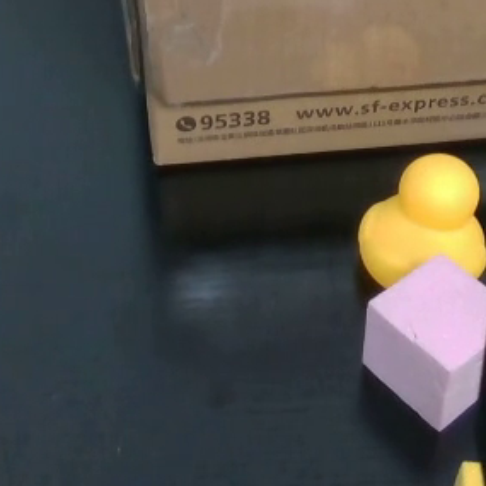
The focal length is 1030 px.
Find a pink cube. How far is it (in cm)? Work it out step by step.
Pixel: (430, 340)
Edge pixels: (389, 389), (482, 285)
Size in pixels = sqrt((482 - 389)**2 + (389 - 285)**2) = 140 px
Actual size ~ 4.8 cm
Depth = focal length * actual size / size in pixels = 1030 * 4.8 / 140 = 35.3 cm
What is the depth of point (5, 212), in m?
0.431
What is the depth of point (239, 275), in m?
0.397
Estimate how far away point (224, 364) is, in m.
0.367
